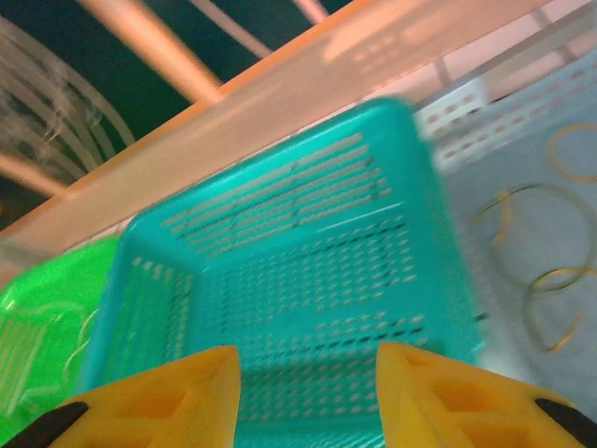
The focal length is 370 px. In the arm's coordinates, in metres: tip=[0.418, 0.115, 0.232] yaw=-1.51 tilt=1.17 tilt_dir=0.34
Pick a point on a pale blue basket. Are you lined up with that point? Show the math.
Pale blue basket: at (551, 187)
Going straight down, the gripper lands at: (485, 438)
Error right in the image ≈ 0.097 m
Error up in the image ≈ 0.164 m
Image right, in the arm's axes = (cos(yaw), sin(yaw)) = (cos(-1.51), sin(-1.51)) = (0.061, -0.998)
Image up, in the arm's axes = (-sin(yaw), cos(yaw)) = (0.998, 0.061)
Move = error right * image right + error up * image up = 0.097 * (0.061, -0.998) + 0.164 * (0.998, 0.061) = (0.170, -0.087) m
Goal = tip + move = (0.418, 0.115) + (0.170, -0.087) = (0.588, 0.028) m
Length of the move = sqrt(0.170^2 + (-0.087)^2) = 0.191 m
Lined up (within 0.02 m)? 0.191 >= 0.02, so no
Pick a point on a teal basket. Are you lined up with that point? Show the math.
Teal basket: at (298, 253)
Going straight down, the gripper lands at: (485, 438)
Error right in the image ≈ -0.139 m
Error up in the image ≈ 0.187 m
Image right, in the arm's axes = (cos(yaw), sin(yaw)) = (cos(-1.51), sin(-1.51)) = (0.061, -0.998)
Image up, in the arm's axes = (-sin(yaw), cos(yaw)) = (0.998, 0.061)
Move = error right * image right + error up * image up = -0.139 * (0.061, -0.998) + 0.187 * (0.998, 0.061) = (0.178, 0.150) m
Goal = tip + move = (0.418, 0.115) + (0.178, 0.150) = (0.596, 0.265) m
Length of the move = sqrt(0.178^2 + 0.150^2) = 0.233 m
Lined up (within 0.02 m)? 0.233 >= 0.02, so no
